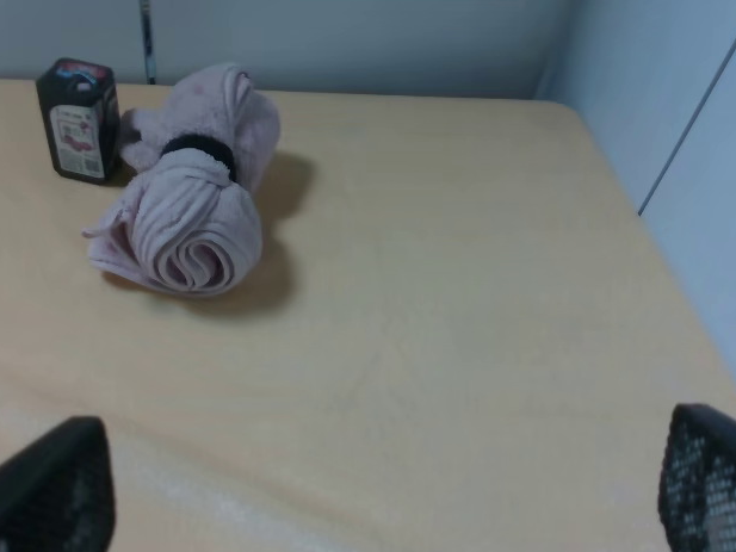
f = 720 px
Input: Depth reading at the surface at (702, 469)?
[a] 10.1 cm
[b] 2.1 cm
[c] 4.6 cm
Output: a
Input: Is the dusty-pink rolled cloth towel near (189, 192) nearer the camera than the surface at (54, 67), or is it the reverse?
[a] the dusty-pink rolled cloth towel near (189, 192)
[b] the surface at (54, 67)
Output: a
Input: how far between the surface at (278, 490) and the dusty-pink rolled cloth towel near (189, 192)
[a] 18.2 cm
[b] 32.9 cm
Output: a
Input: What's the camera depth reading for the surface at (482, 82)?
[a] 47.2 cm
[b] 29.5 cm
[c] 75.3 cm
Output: c
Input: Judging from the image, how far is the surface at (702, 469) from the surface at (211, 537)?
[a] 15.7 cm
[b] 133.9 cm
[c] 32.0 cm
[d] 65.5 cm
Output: c
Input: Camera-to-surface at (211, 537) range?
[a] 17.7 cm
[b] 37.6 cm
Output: b
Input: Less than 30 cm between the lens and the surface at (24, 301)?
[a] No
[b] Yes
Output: a
